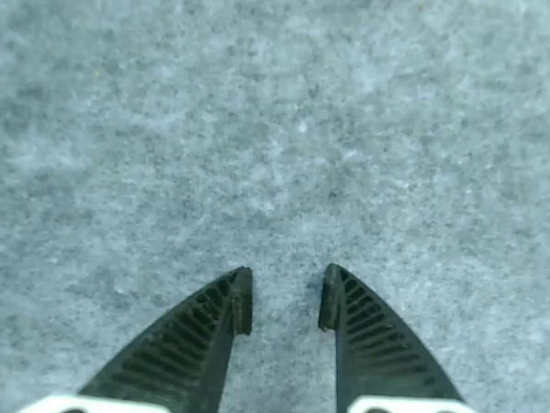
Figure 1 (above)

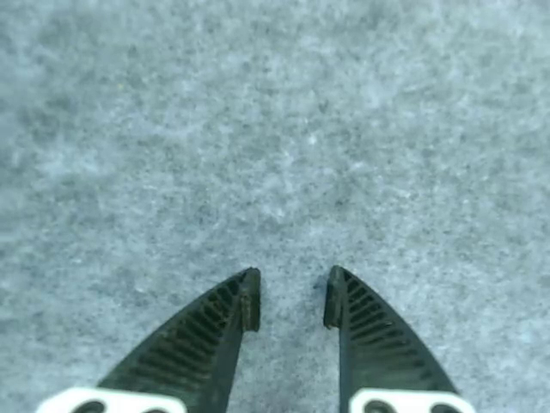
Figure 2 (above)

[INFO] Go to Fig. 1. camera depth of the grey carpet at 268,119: 4.6 inches.
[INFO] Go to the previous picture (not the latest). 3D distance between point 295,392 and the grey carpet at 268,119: 3.2 inches.
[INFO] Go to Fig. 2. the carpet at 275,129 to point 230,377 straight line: 2.7 inches.
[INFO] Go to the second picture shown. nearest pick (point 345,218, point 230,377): Point 230,377.
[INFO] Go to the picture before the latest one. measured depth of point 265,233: 4.7 inches.
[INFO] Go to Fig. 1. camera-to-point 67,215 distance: 4.5 inches.
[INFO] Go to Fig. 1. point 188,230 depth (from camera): 4.7 inches.
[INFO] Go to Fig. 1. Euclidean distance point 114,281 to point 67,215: 0.9 inches.
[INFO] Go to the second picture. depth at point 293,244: 4.8 inches.
